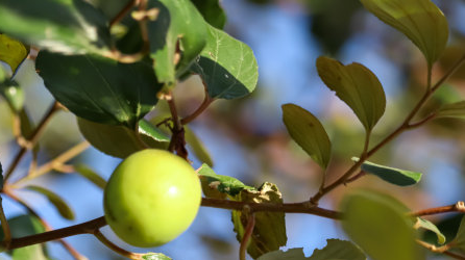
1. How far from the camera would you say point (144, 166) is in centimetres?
22.8 cm
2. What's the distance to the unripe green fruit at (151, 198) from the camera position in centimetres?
22.7 cm
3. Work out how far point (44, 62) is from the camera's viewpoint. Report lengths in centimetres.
25.0 cm
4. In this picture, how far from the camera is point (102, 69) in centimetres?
24.8 cm
